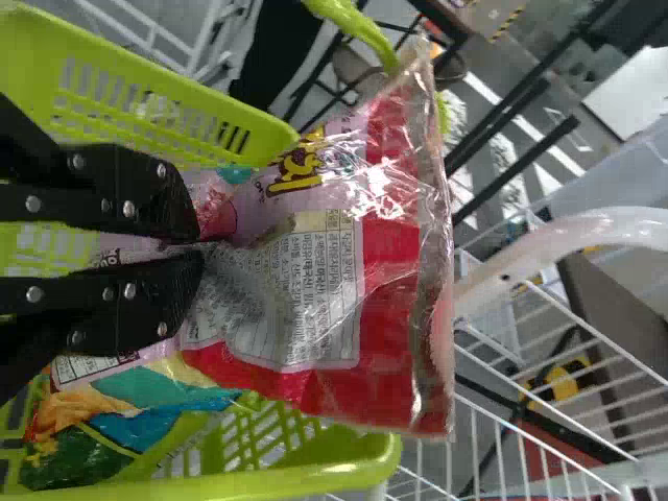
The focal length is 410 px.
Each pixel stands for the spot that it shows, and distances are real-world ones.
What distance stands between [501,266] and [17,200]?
0.217 metres

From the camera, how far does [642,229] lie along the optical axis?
0.650 feet

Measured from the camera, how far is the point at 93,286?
11.7 centimetres

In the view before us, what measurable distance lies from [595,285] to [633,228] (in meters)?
1.142

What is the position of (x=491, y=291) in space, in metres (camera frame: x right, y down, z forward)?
(0.089, 0.026, 0.240)

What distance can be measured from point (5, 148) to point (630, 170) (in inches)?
92.65

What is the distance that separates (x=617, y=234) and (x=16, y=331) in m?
0.244

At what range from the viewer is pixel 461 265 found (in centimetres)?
211.0

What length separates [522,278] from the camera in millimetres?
229

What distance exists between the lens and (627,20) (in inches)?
60.83

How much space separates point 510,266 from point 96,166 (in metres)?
0.202

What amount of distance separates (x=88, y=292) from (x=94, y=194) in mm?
28

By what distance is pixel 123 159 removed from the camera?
128 millimetres

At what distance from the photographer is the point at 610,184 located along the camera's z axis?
6.666 ft

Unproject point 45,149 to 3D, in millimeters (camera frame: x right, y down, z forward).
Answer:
(-78, -26, 108)

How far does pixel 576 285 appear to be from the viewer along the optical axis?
1.083 metres

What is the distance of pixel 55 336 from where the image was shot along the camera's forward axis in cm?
10.9

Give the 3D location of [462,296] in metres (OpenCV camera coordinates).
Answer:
(0.075, 0.030, 0.249)
